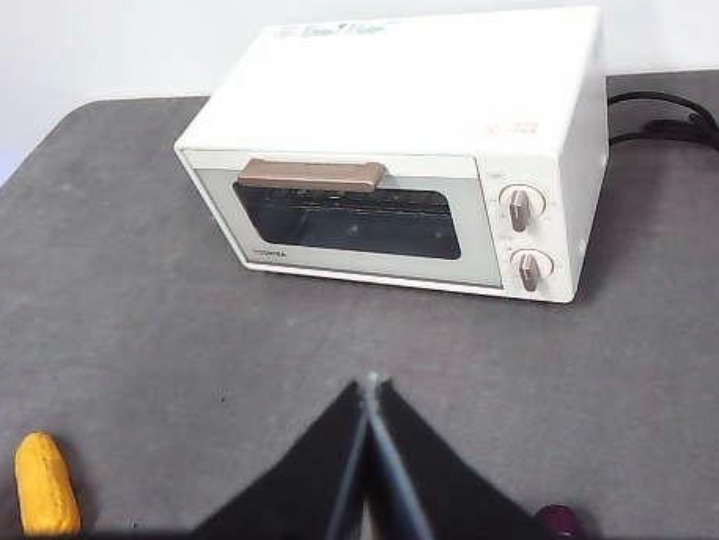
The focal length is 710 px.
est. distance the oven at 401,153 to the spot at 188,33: 60.5 centimetres
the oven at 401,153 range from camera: 57.0 centimetres
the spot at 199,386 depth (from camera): 72.9 centimetres
